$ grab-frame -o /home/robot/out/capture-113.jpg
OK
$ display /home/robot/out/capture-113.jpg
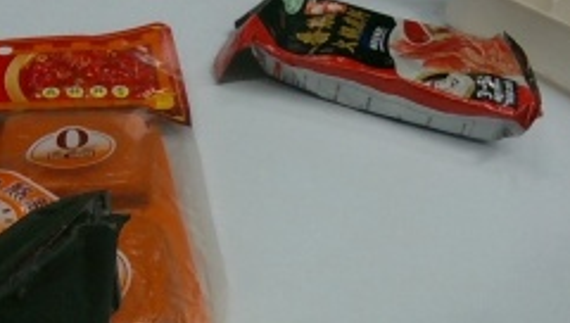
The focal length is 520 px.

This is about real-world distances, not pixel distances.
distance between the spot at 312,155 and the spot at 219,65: 9.6 centimeters
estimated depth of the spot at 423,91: 31.2 centimeters
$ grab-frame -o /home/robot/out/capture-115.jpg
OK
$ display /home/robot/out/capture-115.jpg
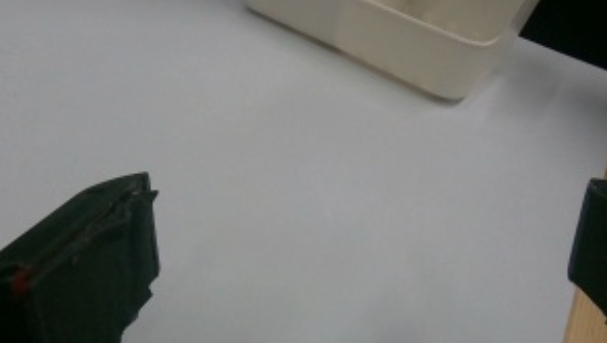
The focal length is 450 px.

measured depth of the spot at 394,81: 34.6 centimeters
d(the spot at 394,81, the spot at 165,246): 22.5 centimeters
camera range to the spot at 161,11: 36.9 centimeters
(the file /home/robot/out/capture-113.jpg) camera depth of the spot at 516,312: 21.5 centimeters
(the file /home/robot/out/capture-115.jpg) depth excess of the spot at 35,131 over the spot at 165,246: 4.1 centimeters
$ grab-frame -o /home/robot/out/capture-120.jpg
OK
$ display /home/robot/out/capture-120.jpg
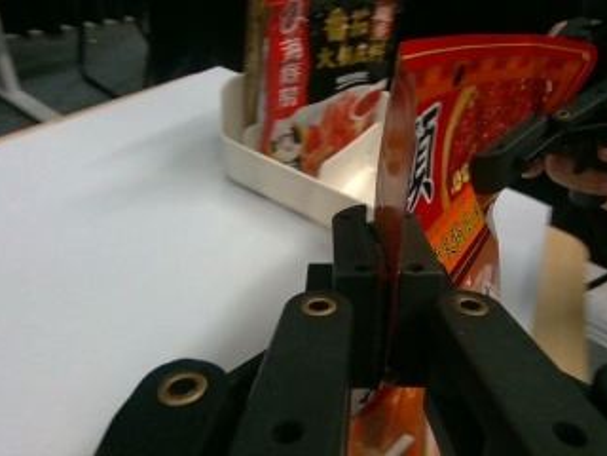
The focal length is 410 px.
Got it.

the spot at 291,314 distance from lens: 7.0 centimeters
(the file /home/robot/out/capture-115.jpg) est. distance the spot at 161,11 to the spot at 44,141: 18.2 centimeters
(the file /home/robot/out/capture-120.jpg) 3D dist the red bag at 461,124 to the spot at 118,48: 238.3 centimeters
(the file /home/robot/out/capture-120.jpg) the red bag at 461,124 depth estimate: 15.1 centimeters
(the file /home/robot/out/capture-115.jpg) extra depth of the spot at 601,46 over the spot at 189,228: 26.5 centimeters
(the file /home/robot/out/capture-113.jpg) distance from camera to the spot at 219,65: 33.9 centimeters
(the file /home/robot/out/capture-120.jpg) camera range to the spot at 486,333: 6.4 centimeters
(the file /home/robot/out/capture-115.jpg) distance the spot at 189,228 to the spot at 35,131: 10.1 centimeters
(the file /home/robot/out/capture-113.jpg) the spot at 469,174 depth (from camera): 29.8 centimeters
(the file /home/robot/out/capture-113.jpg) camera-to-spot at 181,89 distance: 30.4 centimeters
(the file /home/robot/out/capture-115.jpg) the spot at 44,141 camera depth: 22.8 centimeters
